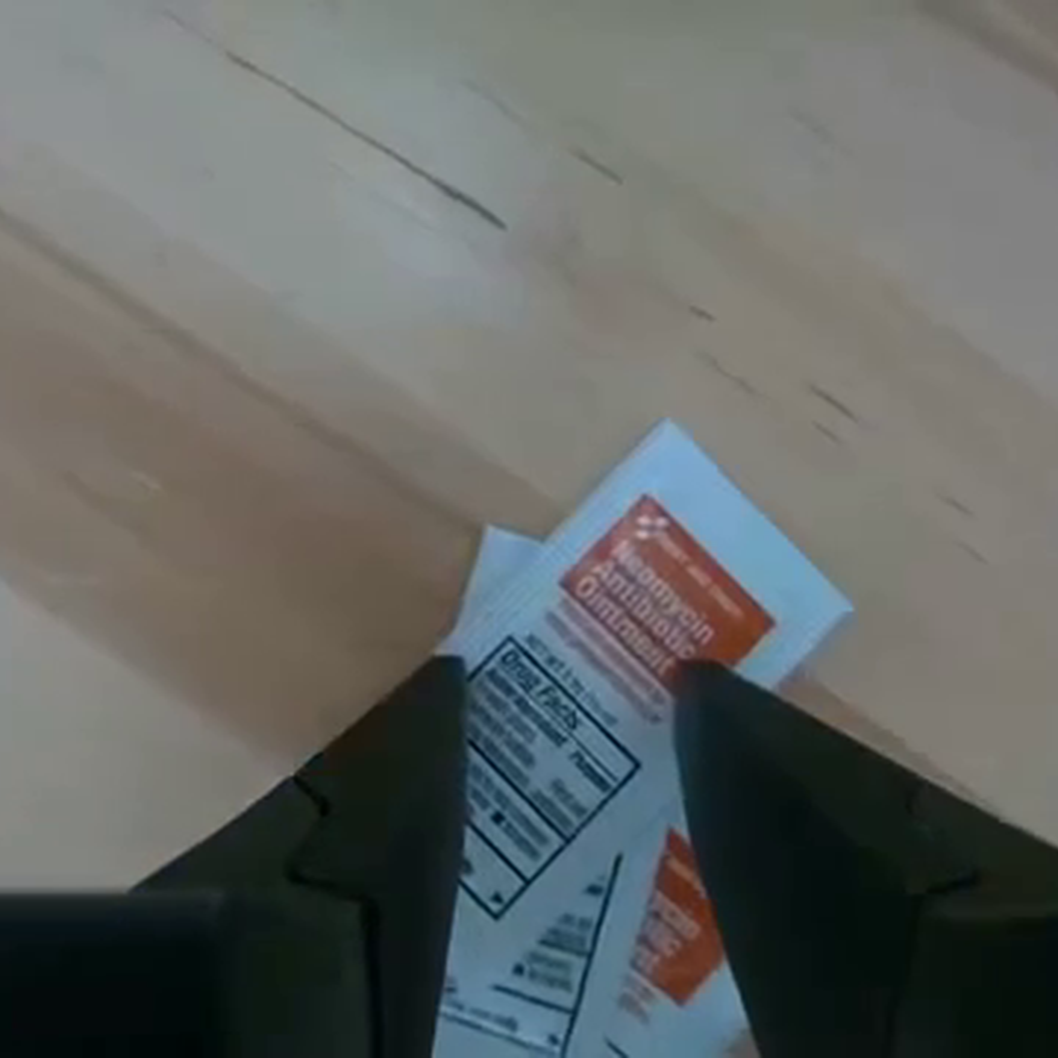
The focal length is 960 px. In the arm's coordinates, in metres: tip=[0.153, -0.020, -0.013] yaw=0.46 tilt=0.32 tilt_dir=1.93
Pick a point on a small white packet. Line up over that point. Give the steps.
Small white packet: at (662, 1009)
Spot straight below the gripper: (567, 675)
Offset right in the image ≈ 0.011 m
Offset up in the image ≈ -0.042 m
Image right, in the arm's axes = (cos(yaw), sin(yaw)) = (cos(0.46), sin(0.46)) = (0.896, 0.444)
Image up, in the arm's axes = (-sin(yaw), cos(yaw)) = (-0.444, 0.896)
Move = offset right × image right + offset up × image up = 0.011 × (0.896, 0.444) + (-0.042) × (-0.444, 0.896) = (0.029, -0.033) m
Goal = tip + move = (0.153, -0.020) + (0.029, -0.033) = (0.182, -0.053) m
Length of the move = √(0.029² + (-0.033)²) = 0.044 m
Lined up already (within 0.02 m)? 0.044 ≥ 0.02, so no
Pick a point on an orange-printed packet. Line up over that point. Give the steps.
Orange-printed packet: at (668, 583)
Spot straight below the gripper: (567, 675)
Offset right in the image ≈ 0.012 m
Offset up in the image ≈ 0.011 m
Image right, in the arm's axes = (cos(yaw), sin(yaw)) = (cos(0.46), sin(0.46)) = (0.896, 0.444)
Image up, in the arm's axes = (-sin(yaw), cos(yaw)) = (-0.444, 0.896)
Move = offset right × image right + offset up × image up = 0.012 × (0.896, 0.444) + 0.011 × (-0.444, 0.896) = (0.006, 0.015) m
Goal = tip + move = (0.153, -0.020) + (0.006, 0.015) = (0.159, -0.005) m
Length of the move = √(0.006² + 0.015²) = 0.016 m
Lined up already (within 0.02 m)? 0.016 < 0.02, so yes
